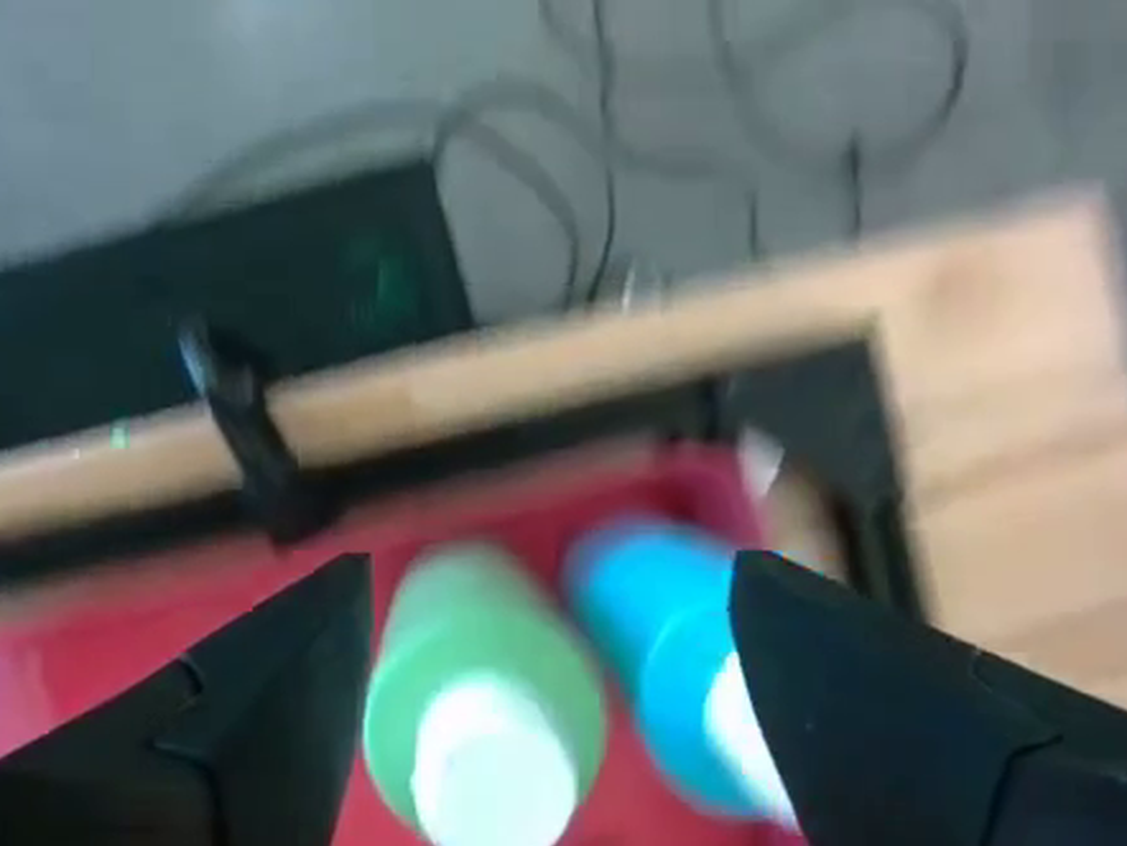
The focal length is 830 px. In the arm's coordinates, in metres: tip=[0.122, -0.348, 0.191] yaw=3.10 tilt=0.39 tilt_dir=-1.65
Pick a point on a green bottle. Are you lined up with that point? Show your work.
Green bottle: at (483, 722)
Spot straight below the gripper: (515, 520)
Offset right in the image ≈ -0.012 m
Offset up in the image ≈ -0.027 m
Image right, in the arm's axes = (cos(yaw), sin(yaw)) = (cos(3.10), sin(3.10)) = (-0.999, 0.042)
Image up, in the arm's axes = (-sin(yaw), cos(yaw)) = (-0.042, -0.999)
Move = offset right · image right + offset up · image up = -0.012 · (-0.999, 0.042) + (-0.027) · (-0.042, -0.999) = (0.013, 0.026) m
Target = tip + move = (0.122, -0.348) + (0.013, 0.026) = (0.135, -0.322) m
Length of the move = √(0.013² + 0.026²) = 0.029 m
Lined up (within 0.02 m)? 0.029 ≥ 0.02, so no
